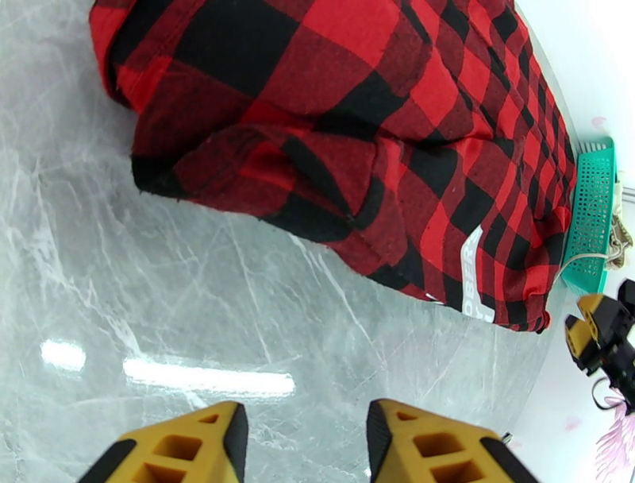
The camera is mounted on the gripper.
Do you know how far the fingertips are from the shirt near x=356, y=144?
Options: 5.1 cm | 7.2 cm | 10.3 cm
10.3 cm
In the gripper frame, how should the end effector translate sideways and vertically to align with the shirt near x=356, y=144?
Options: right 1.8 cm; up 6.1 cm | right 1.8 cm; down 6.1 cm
right 1.8 cm; up 6.1 cm
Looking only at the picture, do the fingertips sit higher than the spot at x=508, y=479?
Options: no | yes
yes
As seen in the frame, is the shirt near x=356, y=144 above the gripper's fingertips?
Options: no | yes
yes
